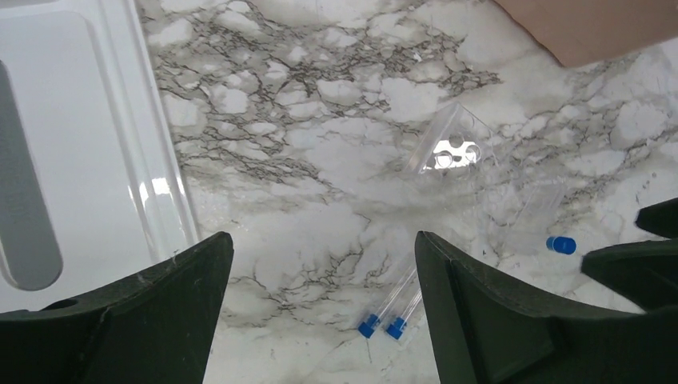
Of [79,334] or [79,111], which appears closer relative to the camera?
[79,334]

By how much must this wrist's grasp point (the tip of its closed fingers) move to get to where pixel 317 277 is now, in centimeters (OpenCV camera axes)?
(-1.5, 5.1, 15.0)

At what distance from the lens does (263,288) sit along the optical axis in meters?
0.290

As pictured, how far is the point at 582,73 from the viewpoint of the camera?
361mm

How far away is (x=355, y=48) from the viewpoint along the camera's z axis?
311mm

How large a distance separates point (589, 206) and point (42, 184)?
486 mm

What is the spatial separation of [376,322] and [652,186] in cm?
34.1

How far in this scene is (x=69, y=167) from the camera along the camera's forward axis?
24.8 cm

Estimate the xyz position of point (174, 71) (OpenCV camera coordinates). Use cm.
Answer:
(-13.7, -10.1, 28.0)

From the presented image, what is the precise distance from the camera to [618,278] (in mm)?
181

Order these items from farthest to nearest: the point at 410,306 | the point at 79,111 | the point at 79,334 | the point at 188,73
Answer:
the point at 410,306 > the point at 188,73 > the point at 79,111 > the point at 79,334

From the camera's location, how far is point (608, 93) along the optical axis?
0.367 meters

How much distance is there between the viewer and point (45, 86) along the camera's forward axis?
0.813 feet

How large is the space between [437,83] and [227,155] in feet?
0.667

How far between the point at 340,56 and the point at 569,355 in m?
0.297

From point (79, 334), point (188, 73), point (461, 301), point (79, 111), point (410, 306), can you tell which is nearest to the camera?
point (79, 334)

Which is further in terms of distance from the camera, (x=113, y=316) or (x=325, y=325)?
(x=325, y=325)

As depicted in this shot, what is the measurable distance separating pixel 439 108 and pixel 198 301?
0.281 m

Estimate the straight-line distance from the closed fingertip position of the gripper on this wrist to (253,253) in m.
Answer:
0.158

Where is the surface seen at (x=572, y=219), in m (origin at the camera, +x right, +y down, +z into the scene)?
(0.237, 0.024, 0.354)

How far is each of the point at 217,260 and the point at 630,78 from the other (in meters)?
0.462

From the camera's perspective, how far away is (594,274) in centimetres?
19.1

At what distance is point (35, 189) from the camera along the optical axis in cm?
24.4

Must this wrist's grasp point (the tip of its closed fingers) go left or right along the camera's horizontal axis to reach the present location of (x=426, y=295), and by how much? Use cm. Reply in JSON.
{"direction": "right", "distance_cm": 4.0}

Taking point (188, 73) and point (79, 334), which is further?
point (188, 73)

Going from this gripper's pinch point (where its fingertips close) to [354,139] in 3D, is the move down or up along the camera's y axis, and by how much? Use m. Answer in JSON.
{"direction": "up", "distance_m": 0.069}

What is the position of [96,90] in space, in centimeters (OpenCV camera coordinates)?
(-18.3, -7.8, 25.5)
